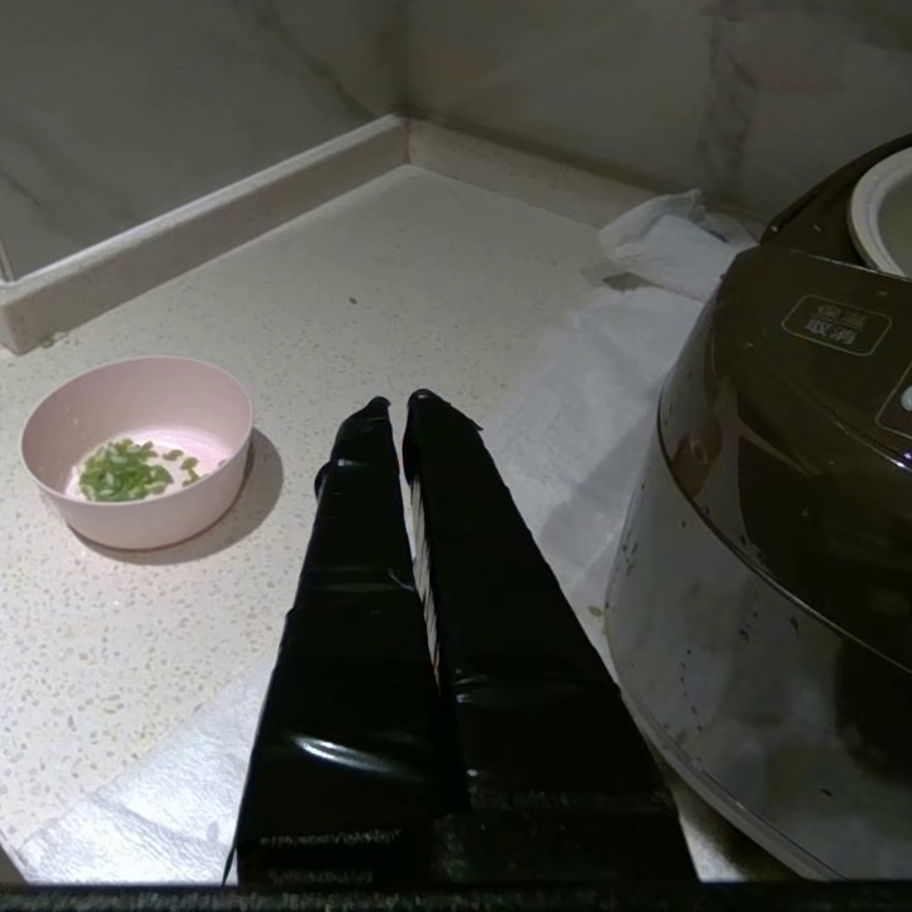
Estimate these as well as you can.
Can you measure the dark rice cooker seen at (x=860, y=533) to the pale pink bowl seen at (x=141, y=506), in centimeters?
28.8
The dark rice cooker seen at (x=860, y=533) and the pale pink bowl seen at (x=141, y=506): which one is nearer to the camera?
dark rice cooker
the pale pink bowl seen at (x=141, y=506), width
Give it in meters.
0.116
